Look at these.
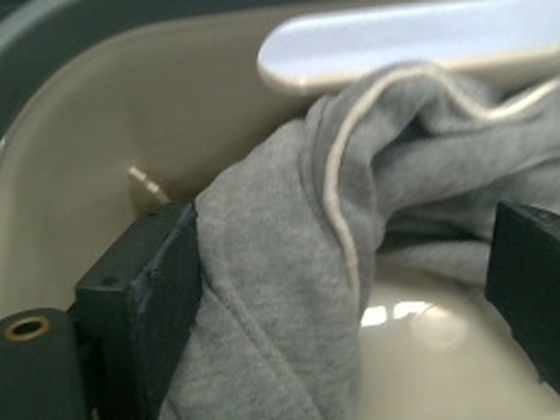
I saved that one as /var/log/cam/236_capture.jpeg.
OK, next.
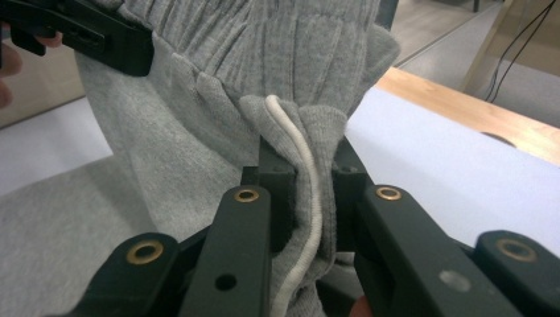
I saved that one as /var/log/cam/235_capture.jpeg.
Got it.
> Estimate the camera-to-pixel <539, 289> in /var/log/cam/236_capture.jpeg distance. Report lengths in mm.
About 79 mm from the camera.
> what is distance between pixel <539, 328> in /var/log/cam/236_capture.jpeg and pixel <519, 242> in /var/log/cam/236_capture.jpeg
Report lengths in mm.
Around 16 mm, point to point.
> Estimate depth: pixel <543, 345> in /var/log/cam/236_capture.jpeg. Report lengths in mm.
The depth is 77 mm.
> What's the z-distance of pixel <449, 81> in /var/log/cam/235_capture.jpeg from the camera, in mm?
1739 mm, roughly.
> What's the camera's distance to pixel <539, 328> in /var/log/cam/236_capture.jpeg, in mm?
Around 78 mm.
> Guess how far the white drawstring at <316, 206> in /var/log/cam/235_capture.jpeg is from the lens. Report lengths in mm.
It's about 85 mm away.
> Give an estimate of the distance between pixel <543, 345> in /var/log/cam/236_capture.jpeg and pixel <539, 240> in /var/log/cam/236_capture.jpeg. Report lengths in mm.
Close to 18 mm.
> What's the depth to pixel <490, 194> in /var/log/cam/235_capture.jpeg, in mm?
I'd say 223 mm.
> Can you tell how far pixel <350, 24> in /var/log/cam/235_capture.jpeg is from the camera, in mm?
92 mm from the camera.
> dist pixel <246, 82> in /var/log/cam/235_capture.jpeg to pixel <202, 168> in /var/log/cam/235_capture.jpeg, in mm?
roughly 43 mm
